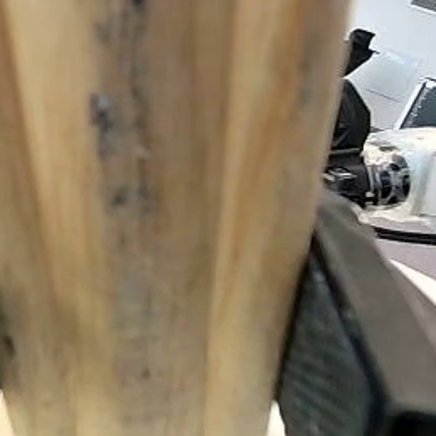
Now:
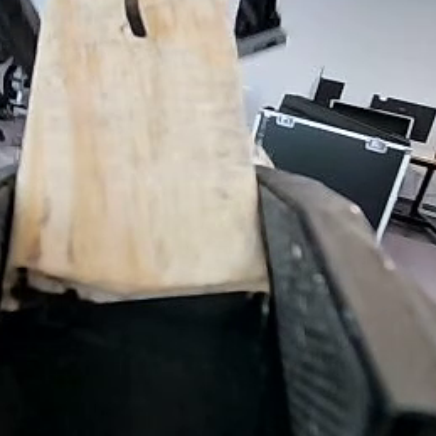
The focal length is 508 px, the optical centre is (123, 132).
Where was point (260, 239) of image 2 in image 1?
moved
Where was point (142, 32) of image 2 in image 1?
moved
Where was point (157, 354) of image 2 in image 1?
moved
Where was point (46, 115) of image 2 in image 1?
moved
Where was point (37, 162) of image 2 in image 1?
moved
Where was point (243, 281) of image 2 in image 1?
moved
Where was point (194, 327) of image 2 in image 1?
moved
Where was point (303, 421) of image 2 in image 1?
on the gripper
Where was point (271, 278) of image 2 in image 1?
on the gripper
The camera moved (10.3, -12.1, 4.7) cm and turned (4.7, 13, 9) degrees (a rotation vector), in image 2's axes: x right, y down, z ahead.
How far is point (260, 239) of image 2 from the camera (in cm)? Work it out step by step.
In image 1: it moved, so can't triangulate
Estimated depth ≈ 7.7 cm
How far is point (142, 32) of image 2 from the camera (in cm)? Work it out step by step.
In image 1: it moved, so can't triangulate
Estimated depth ≈ 9.1 cm
